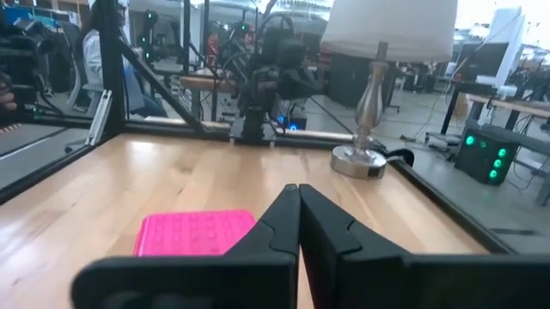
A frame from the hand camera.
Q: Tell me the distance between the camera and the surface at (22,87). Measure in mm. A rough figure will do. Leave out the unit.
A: 682
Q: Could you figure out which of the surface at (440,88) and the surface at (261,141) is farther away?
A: surface at (440,88)
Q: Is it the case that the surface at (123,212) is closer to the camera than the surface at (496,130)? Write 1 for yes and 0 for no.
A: 1
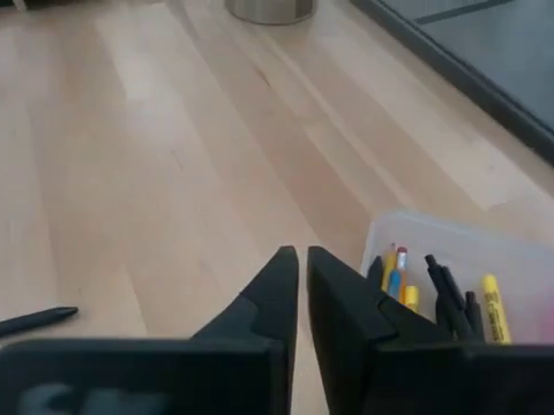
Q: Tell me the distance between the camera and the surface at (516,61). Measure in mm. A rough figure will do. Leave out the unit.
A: 2056
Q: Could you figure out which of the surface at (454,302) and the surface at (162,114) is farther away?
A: surface at (162,114)
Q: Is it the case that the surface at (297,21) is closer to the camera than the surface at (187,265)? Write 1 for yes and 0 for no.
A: 0
